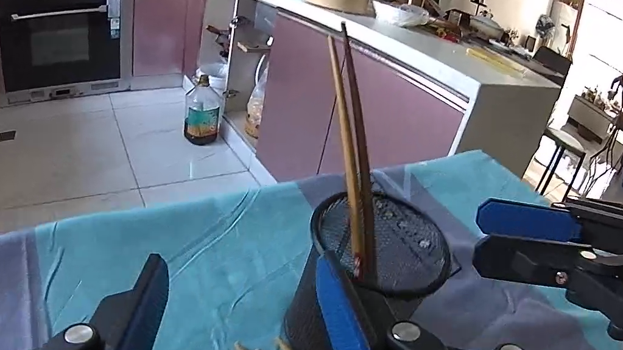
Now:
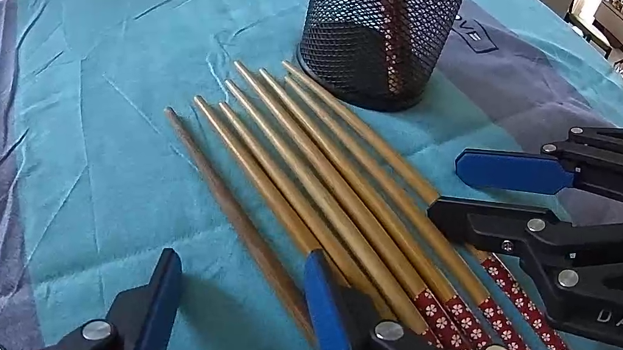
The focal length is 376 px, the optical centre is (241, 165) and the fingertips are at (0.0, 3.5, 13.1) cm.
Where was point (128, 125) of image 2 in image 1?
out of view
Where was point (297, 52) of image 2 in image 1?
[285, 324]
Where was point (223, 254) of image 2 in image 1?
out of view
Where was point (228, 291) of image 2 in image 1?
out of view
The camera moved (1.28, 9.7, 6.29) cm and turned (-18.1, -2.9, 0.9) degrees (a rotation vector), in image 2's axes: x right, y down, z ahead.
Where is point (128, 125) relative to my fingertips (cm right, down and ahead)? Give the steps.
Match in image 1: out of view, so can't triangulate
Depth ≈ 16.5 cm
Right of the camera ≈ -5.2 cm
Down from the camera ≈ -1.8 cm
Offset = (right, down, depth) − fingertips = (-5.2, -1.8, 16.5) − (0.0, 3.5, 13.1) = (-5.2, -5.3, 3.4) cm
If I closed now, would that point be between the fingertips? no
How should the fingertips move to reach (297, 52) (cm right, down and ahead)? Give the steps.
Match in image 1: (285, 324)
Lens distortion: too large to triangulate
Depth ≈ 21.1 cm
Right of the camera ≈ 3.3 cm
Down from the camera ≈ -6.6 cm
Offset = (right, down, depth) − fingertips = (3.3, -6.6, 21.1) − (0.0, 3.5, 13.1) = (3.3, -10.1, 8.0) cm
If I closed now, would that point be between the fingertips? no
